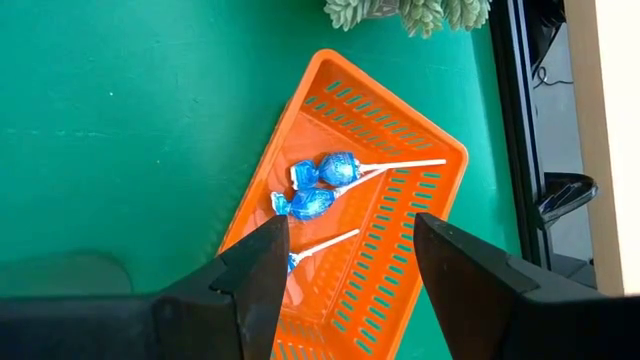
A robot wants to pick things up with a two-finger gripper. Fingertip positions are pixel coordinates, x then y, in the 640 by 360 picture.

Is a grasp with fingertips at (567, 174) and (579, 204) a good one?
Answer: Yes

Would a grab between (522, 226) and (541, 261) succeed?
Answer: No

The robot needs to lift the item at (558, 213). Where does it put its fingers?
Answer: [[560, 171], [575, 213]]

